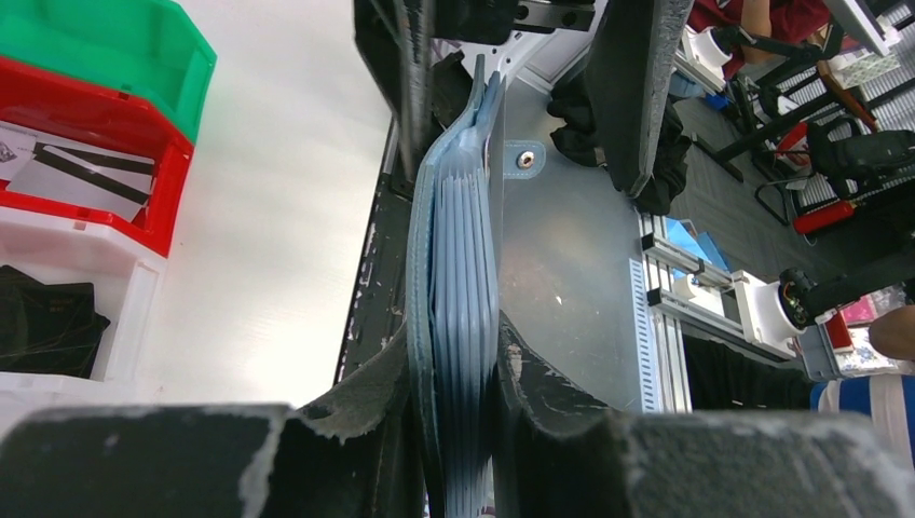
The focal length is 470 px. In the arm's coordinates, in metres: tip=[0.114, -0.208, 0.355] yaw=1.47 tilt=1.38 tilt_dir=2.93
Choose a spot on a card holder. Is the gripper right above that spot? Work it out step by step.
Card holder: pixel (462, 281)
Where the gripper would land: (265, 431)
Offset right in the image ≈ -0.024 m (measured parallel to the ground, though from here the point appears right of the landing spot)
Offset up in the image ≈ -0.008 m (measured parallel to the ground, though from here the point appears above the landing spot)
Image right, in the arm's axes = (cos(yaw), sin(yaw)) = (cos(1.47), sin(1.47)) = (0.101, 0.995)
Image up, in the arm's axes = (-sin(yaw), cos(yaw)) = (-0.995, 0.101)
Move = offset right × image right + offset up × image up = -0.024 × (0.101, 0.995) + (-0.008) × (-0.995, 0.101) = (0.006, -0.025) m
New position = tip + move = (0.114, -0.208) + (0.006, -0.025) = (0.120, -0.233) m
Distance to move = √(0.006² + (-0.025)²) = 0.026 m
Lined up (within 0.02 m)? 0.026 ≥ 0.02, so no
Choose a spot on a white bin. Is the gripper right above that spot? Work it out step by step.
White bin: pixel (119, 291)
Where the gripper would land: (265, 431)
Offset right in the image ≈ -0.139 m
Offset up in the image ≈ 0.104 m
Image right, in the arm's axes = (cos(yaw), sin(yaw)) = (cos(1.47), sin(1.47)) = (0.101, 0.995)
Image up, in the arm's axes = (-sin(yaw), cos(yaw)) = (-0.995, 0.101)
Move = offset right × image right + offset up × image up = -0.139 × (0.101, 0.995) + 0.104 × (-0.995, 0.101) = (-0.118, -0.128) m
New position = tip + move = (0.114, -0.208) + (-0.118, -0.128) = (-0.004, -0.336) m
Distance to move = √((-0.118)² + (-0.128)²) = 0.174 m
Lined up (within 0.02 m)? 0.174 ≥ 0.02, so no
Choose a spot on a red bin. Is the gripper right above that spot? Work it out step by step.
Red bin: pixel (162, 183)
Where the gripper would land: (265, 431)
Offset right in the image ≈ -0.129 m
Offset up in the image ≈ 0.194 m
Image right, in the arm's axes = (cos(yaw), sin(yaw)) = (cos(1.47), sin(1.47)) = (0.101, 0.995)
Image up, in the arm's axes = (-sin(yaw), cos(yaw)) = (-0.995, 0.101)
Move = offset right × image right + offset up × image up = -0.129 × (0.101, 0.995) + 0.194 × (-0.995, 0.101) = (-0.206, -0.109) m
New position = tip + move = (0.114, -0.208) + (-0.206, -0.109) = (-0.092, -0.317) m
Distance to move = √((-0.206)² + (-0.109)²) = 0.233 m
Lined up (within 0.02 m)? 0.233 ≥ 0.02, so no
